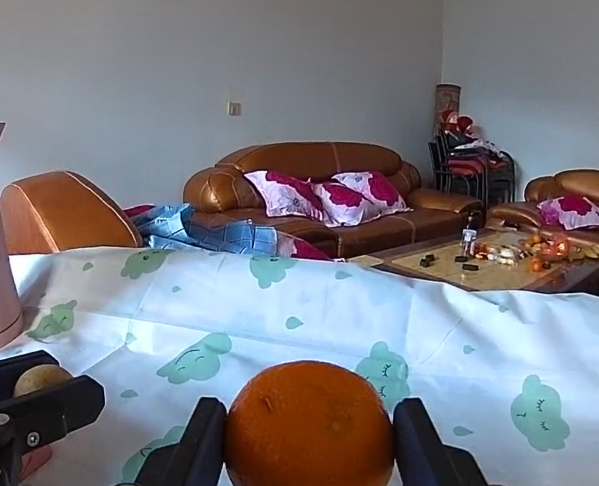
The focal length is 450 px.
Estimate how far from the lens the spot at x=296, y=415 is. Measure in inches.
It's roughly 4.0 in from the lens.
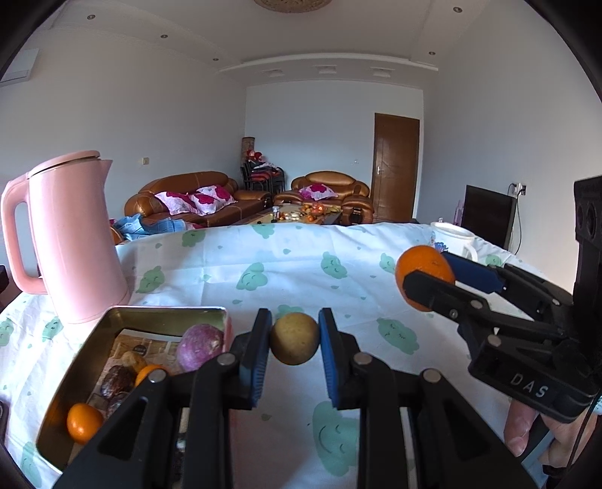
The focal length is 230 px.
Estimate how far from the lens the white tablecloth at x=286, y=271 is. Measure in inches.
It's roughly 15.2 in from the lens.
